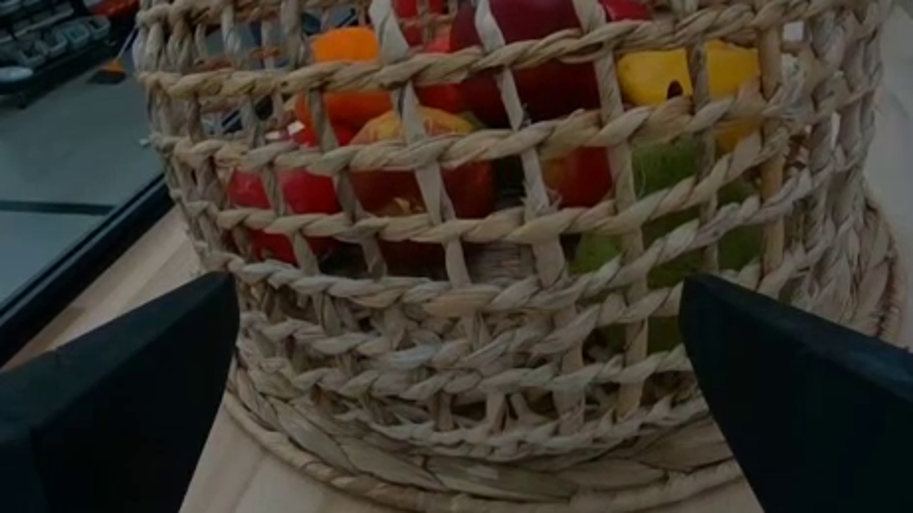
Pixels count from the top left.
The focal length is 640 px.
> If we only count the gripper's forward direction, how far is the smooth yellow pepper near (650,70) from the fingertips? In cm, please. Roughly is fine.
About 9cm.
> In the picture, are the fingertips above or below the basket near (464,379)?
In the picture, the fingertips are above the basket near (464,379).
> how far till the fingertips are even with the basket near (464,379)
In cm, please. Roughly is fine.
8cm.
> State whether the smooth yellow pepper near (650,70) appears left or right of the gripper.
Hmm, right.
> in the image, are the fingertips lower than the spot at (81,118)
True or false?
True.
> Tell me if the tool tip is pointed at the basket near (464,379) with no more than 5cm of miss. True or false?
False
